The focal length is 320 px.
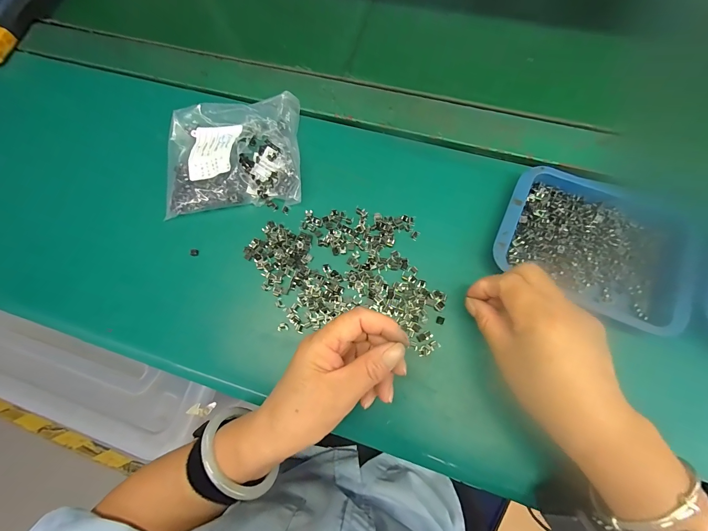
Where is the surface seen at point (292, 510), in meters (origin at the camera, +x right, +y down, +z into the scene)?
(-0.052, 0.204, 0.263)

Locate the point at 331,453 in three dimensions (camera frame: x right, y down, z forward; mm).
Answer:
(-30, 243, 409)

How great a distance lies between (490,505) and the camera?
0.68 metres

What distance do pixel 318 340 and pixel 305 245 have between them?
0.12 m

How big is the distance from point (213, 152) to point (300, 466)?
15.36 inches

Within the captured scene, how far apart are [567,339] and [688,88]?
82.5cm

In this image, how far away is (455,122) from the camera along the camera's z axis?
1.134 ft

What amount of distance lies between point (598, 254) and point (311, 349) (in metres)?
0.27

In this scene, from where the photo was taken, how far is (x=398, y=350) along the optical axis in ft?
0.75

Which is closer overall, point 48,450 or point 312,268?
point 312,268

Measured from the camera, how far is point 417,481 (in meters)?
0.39

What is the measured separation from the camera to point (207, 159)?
0.32m

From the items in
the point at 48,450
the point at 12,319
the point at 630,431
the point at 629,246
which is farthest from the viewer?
the point at 48,450

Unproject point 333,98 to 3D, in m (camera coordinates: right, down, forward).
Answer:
(-0.024, -0.191, 0.362)

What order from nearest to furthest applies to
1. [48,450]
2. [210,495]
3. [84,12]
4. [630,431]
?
[630,431] → [210,495] → [84,12] → [48,450]

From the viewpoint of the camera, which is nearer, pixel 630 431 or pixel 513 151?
pixel 630 431

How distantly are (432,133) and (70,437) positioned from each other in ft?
4.53

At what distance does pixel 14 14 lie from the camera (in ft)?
1.39

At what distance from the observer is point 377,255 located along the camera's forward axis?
0.30 metres

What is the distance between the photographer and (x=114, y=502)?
25.8 centimetres

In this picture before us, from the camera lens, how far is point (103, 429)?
632mm

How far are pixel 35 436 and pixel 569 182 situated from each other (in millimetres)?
1541

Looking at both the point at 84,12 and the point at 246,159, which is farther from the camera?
the point at 84,12
